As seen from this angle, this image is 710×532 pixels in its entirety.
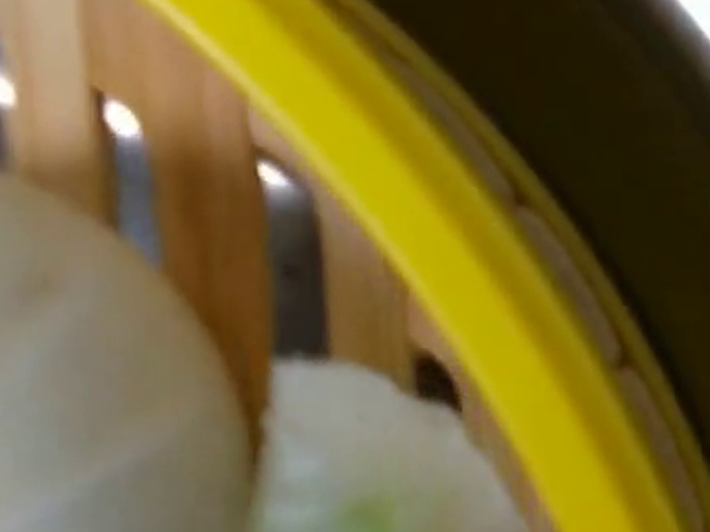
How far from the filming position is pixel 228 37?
10.3 cm

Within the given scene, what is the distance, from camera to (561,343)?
0.102m

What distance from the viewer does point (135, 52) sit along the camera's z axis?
0.441ft

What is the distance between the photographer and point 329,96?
0.102 m

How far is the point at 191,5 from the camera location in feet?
0.337
